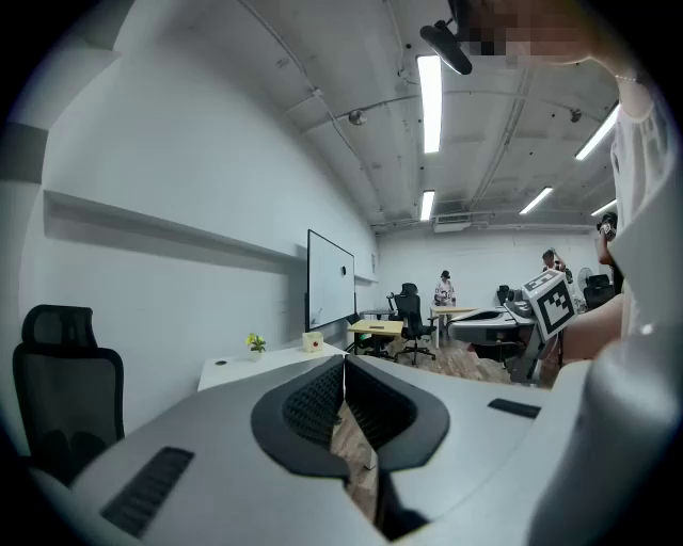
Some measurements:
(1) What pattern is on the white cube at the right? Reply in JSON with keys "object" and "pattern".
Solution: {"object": "white cube", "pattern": "black and white square marker"}
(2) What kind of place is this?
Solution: It is an office-like room with white walls, desks and rolling chairs.
(3) Not the pixel distance, the real one: how far is the small flower pot at (255,343) from the spot at (304,196), in feet?
Solution: 5.0 feet
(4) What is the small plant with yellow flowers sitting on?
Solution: A white table
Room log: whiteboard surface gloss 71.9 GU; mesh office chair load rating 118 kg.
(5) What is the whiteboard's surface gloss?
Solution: 71.9 GU
(6) Out of the spot at (363,243) and the small flower pot at (255,343), which is closer in?
Solution: the small flower pot at (255,343)
